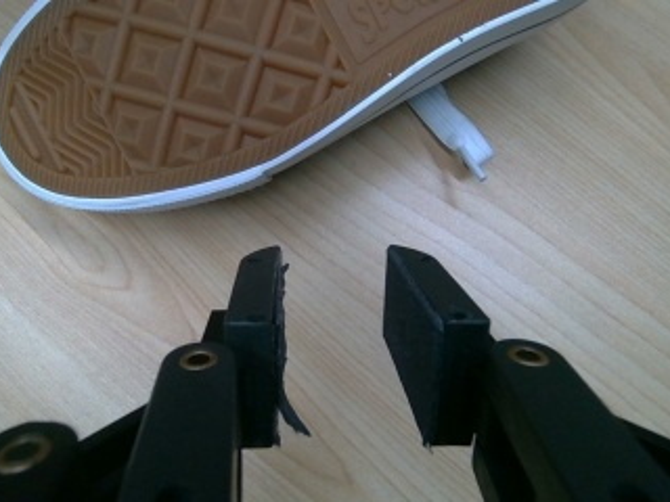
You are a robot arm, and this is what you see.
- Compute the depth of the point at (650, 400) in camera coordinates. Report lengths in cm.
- 19.3 centimetres
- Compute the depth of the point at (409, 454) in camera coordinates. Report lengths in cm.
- 17.7 centimetres
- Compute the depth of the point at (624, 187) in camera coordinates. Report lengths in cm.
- 21.6 centimetres
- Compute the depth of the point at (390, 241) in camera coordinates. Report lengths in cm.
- 19.7 centimetres
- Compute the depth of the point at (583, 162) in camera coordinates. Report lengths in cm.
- 21.7 centimetres
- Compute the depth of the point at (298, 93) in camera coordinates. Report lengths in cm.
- 15.4 centimetres
